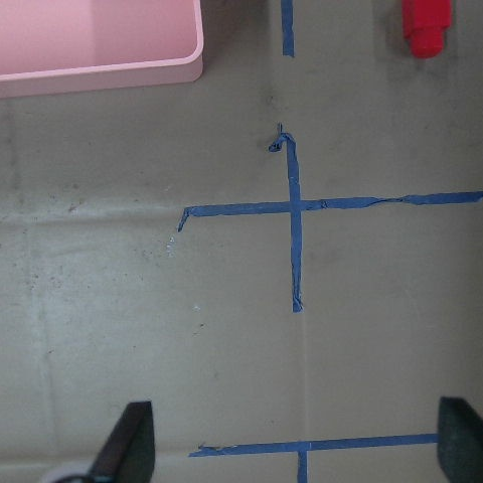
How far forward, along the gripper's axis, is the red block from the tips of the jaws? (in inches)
About 10.0 inches

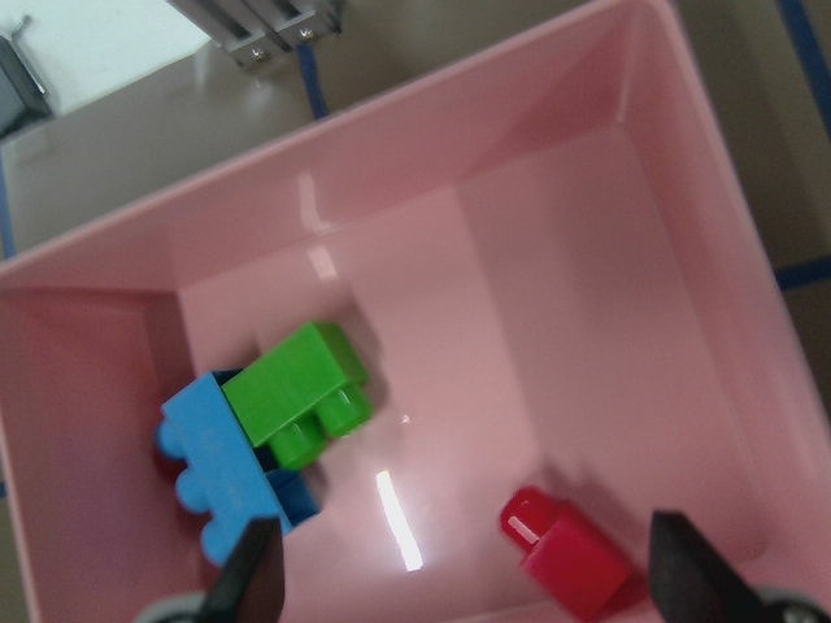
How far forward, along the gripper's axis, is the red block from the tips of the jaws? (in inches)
About 4.2 inches

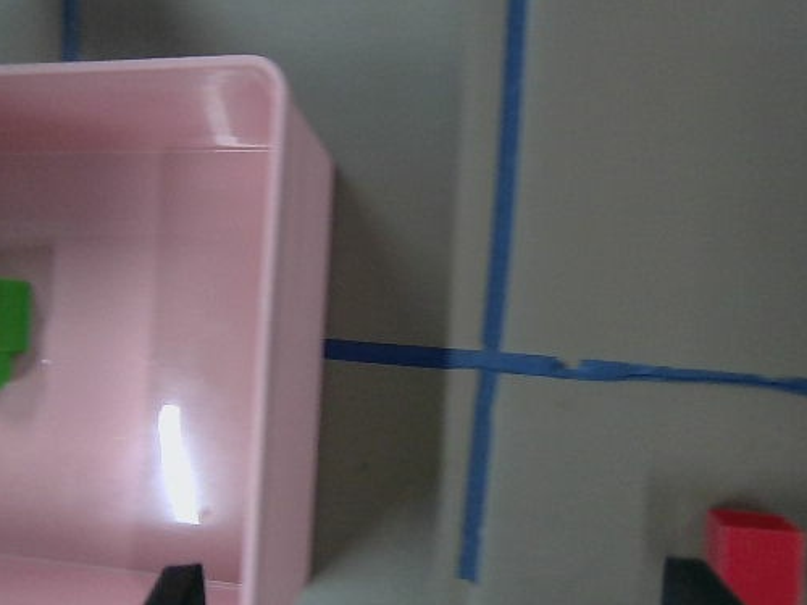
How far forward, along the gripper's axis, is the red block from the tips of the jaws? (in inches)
About 5.9 inches

